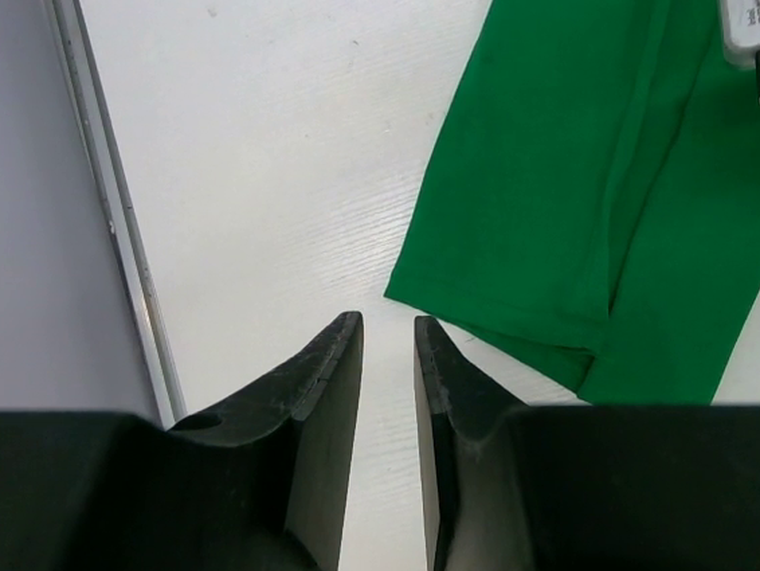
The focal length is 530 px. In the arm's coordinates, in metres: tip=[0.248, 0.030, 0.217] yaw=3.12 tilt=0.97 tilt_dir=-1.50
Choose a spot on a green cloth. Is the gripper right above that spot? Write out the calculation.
Green cloth: at (614, 182)
Going straight down, the gripper lands at: (440, 314)
Gap right in the picture ≈ 0.112 m
Gap up in the picture ≈ 0.084 m
Picture right, in the arm's axes = (cos(yaw), sin(yaw)) = (cos(3.12), sin(3.12)) = (-1.000, 0.022)
Picture up, in the arm's axes = (-sin(yaw), cos(yaw)) = (-0.022, -1.000)
Move = gap right × picture right + gap up × picture up = 0.112 × (-1.000, 0.022) + 0.084 × (-0.022, -1.000) = (-0.114, -0.082) m
Target = tip + move = (0.248, 0.030) + (-0.114, -0.082) = (0.134, -0.052) m
Length of the move = √((-0.114)² + (-0.082)²) = 0.140 m
Lined up (within 0.02 m)? 0.140 ≥ 0.02, so no
